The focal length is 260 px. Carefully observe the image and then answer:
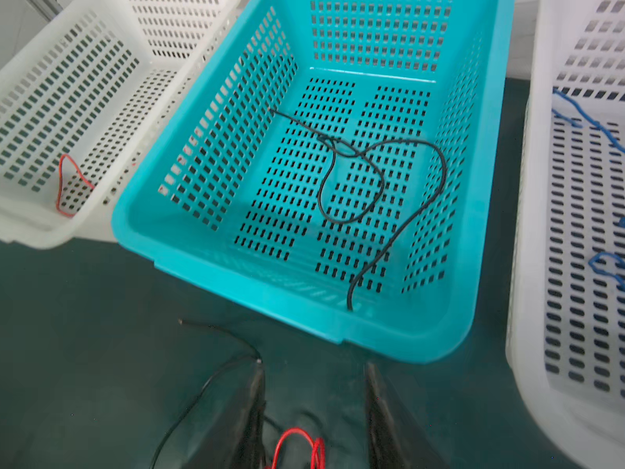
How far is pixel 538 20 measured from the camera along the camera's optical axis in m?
0.211

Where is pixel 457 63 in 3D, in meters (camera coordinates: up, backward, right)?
(0.185, -0.298, 0.167)

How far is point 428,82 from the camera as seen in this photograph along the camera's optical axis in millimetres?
333

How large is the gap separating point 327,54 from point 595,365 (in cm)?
41.1

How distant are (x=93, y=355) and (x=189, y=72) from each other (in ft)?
0.954

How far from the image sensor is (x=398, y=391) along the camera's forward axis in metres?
0.223

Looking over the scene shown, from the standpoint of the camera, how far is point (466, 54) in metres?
0.271

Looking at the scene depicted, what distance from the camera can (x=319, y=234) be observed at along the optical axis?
0.938 feet

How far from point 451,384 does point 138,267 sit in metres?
0.338

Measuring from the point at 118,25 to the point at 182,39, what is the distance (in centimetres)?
10.3

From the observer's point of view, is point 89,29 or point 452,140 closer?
point 452,140

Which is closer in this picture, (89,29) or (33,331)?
(33,331)

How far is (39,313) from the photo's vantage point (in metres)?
0.308

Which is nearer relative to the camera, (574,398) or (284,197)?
(574,398)

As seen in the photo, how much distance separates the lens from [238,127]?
0.964ft

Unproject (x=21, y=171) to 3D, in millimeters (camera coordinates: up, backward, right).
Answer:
(77, -342, -380)

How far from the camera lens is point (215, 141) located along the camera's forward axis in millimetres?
270

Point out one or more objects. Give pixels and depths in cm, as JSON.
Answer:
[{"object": "teal basket", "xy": [291, 300], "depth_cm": 16.1}]
